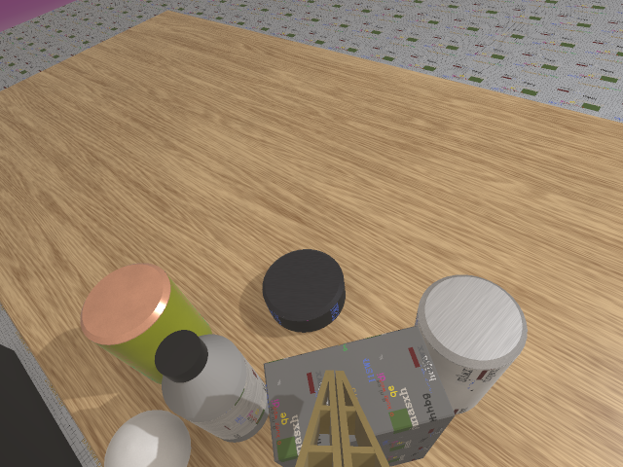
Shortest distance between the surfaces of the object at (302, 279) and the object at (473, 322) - 0.078 m
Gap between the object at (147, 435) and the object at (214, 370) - 0.011 m
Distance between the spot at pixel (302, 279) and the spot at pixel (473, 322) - 0.179 m
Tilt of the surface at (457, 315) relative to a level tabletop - 0 deg
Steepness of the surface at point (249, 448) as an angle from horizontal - 0 deg
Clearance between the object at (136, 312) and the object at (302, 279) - 0.063 m
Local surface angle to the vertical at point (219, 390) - 32 deg
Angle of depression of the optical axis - 50 deg
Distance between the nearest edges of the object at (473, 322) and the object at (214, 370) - 0.126 m
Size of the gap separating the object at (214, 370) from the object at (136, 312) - 0.025 m
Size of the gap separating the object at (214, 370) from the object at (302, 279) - 0.053 m
